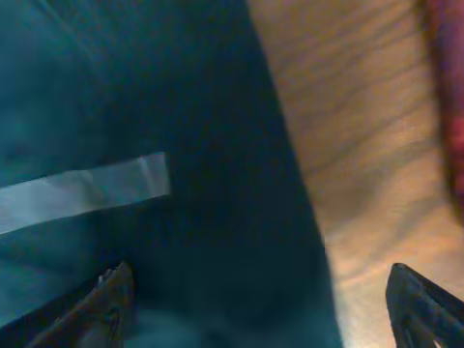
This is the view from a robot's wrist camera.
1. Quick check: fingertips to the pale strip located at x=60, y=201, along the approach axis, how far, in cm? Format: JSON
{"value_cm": 3.3}
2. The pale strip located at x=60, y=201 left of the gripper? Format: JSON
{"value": true}
